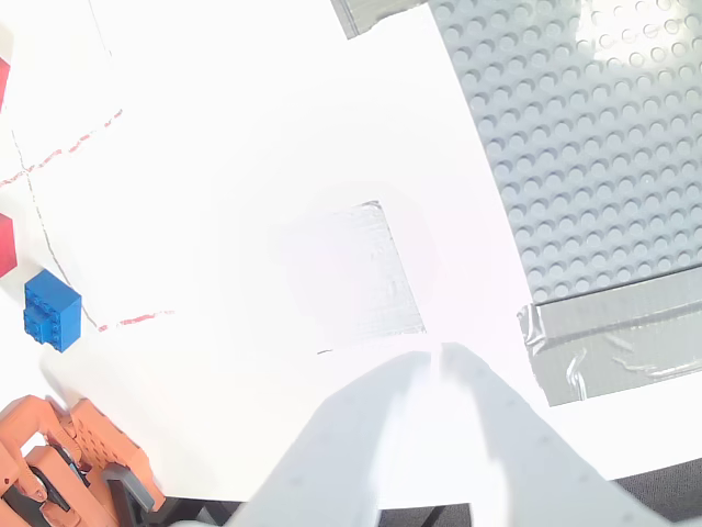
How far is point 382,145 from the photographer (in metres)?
0.209

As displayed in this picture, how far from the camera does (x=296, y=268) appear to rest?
9.43 inches

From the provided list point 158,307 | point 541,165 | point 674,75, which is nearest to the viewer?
point 674,75

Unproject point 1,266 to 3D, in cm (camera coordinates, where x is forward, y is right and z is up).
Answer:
(28.5, -22.9, -1.5)

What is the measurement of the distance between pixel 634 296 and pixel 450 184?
8.0 centimetres

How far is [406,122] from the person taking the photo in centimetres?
20.3

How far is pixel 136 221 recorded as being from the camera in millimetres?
255

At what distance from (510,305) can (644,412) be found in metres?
0.079

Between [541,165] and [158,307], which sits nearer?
[541,165]

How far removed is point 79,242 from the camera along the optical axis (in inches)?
10.71

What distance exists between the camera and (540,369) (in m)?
0.227

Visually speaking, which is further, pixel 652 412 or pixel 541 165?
pixel 652 412

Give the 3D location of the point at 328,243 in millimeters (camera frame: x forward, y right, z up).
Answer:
(231, -22, -1)

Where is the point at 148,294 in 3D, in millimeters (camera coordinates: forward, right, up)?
(270, -114, -26)

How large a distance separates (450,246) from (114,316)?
183mm

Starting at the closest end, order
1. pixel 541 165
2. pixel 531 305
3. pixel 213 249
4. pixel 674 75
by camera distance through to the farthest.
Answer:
pixel 674 75 < pixel 541 165 < pixel 531 305 < pixel 213 249

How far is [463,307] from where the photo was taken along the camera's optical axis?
226mm

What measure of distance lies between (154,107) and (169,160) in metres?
0.024

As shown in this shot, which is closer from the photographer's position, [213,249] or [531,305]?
[531,305]

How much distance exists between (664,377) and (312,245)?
152 mm

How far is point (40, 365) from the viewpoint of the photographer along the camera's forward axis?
1.099ft

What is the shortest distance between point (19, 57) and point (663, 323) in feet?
1.069

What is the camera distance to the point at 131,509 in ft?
1.013
